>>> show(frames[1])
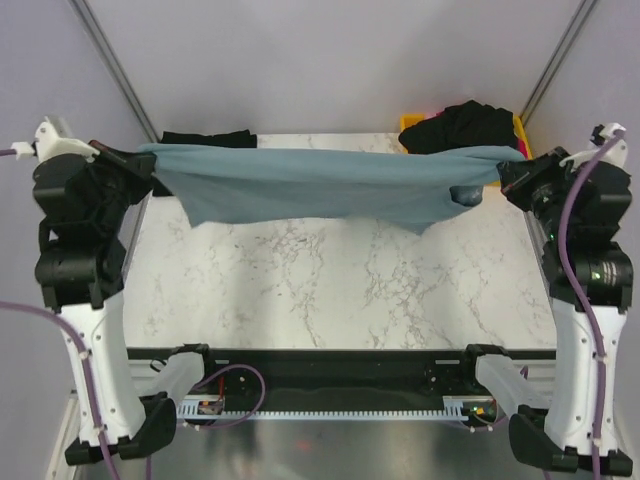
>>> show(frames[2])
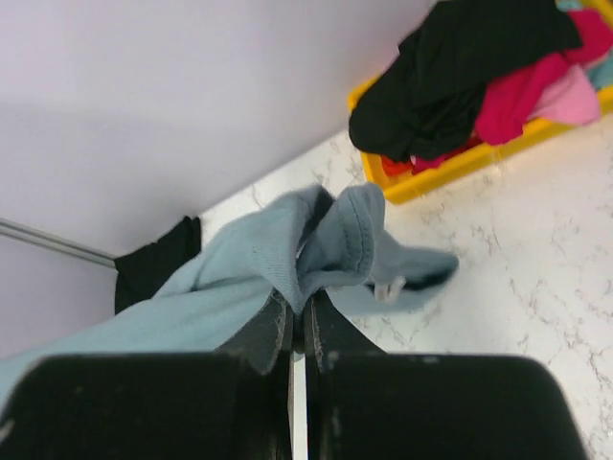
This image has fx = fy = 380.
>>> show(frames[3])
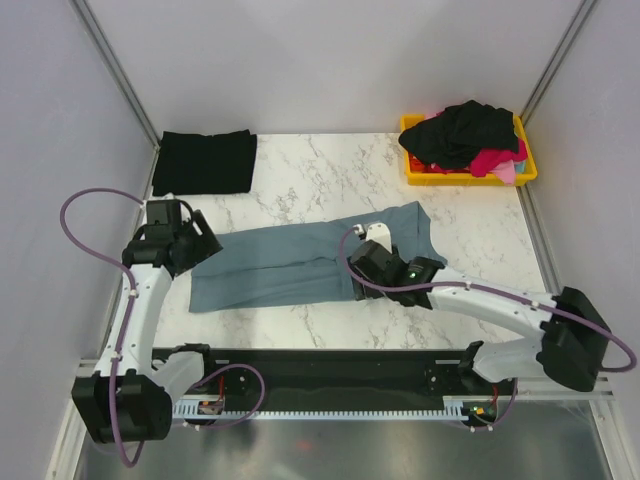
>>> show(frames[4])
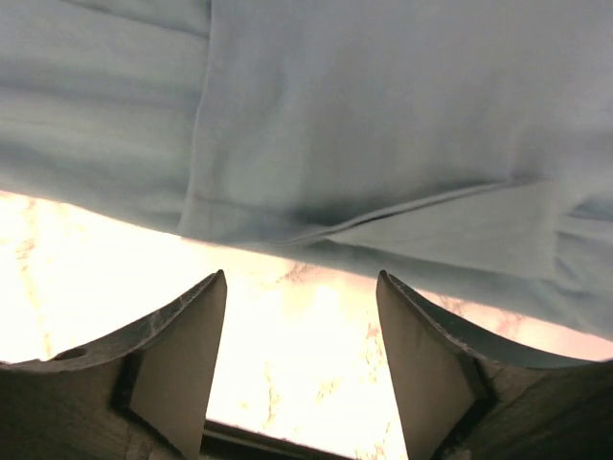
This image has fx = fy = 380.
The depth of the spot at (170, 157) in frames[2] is 77.3 cm.
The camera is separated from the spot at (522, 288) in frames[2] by 47.1 cm.
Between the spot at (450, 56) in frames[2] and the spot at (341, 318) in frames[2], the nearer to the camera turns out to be the spot at (341, 318) in frames[2].
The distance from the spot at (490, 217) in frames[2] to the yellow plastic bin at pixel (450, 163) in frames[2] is 9.6 cm.
